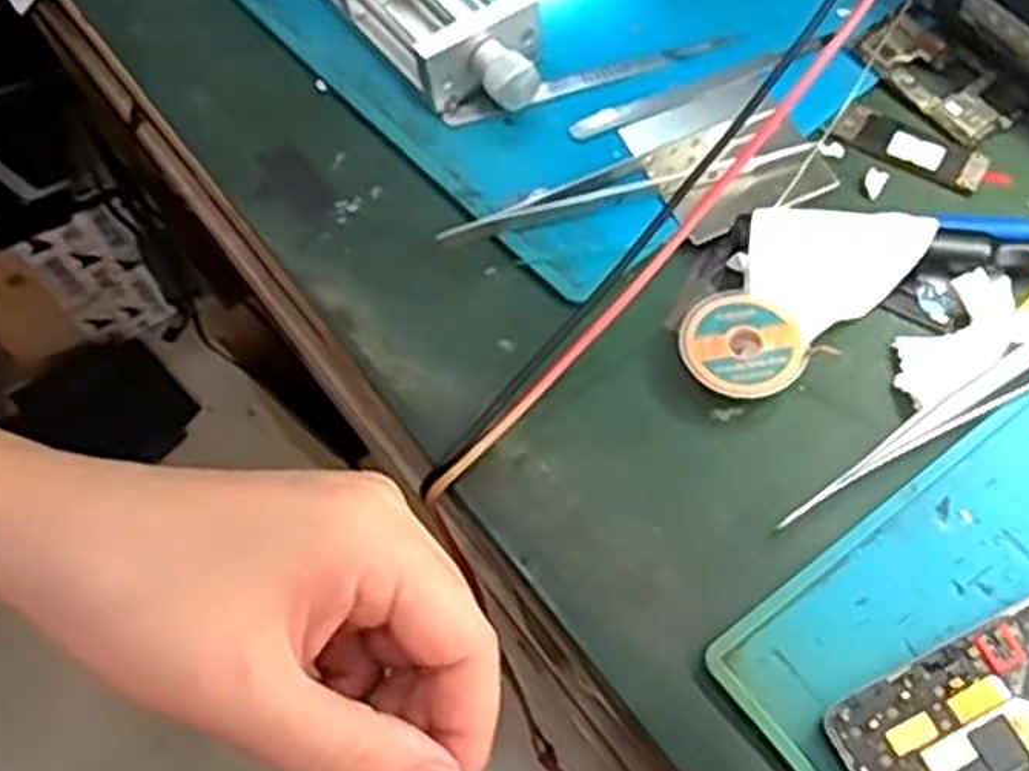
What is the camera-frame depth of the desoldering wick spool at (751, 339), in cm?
37.9
